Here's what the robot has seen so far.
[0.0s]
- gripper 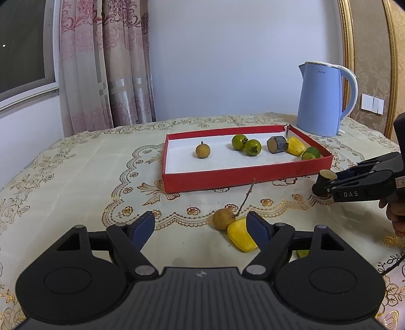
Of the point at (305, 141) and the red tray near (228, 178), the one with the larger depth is the point at (305, 141).
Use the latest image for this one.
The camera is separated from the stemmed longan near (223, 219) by 213 millimeters.
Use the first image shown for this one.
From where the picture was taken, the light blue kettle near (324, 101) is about 461 millimeters away.
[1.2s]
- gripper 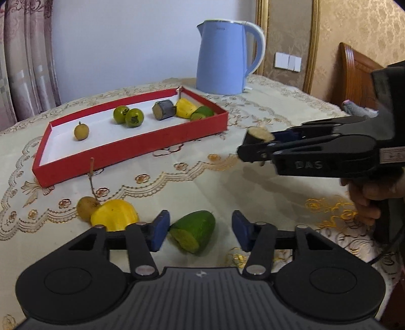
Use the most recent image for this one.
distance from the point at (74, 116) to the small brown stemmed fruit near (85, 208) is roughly 270 millimeters
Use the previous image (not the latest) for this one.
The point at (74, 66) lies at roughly 640 millimeters from the camera.
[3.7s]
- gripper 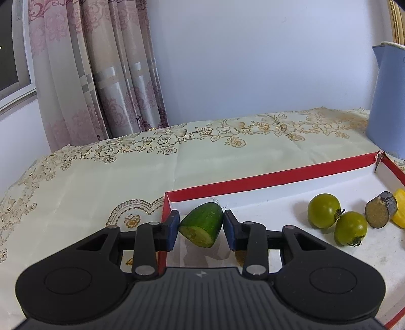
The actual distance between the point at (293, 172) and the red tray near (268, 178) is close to 32 millimeters.
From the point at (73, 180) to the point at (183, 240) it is 258 millimeters.
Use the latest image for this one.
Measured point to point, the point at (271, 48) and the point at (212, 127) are 715 millimeters apart.
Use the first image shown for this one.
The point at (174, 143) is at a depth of 437 millimeters.
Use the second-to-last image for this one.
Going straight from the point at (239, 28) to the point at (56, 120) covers 519 millimeters.
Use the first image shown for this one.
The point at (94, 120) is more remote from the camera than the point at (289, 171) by 490 millimeters.
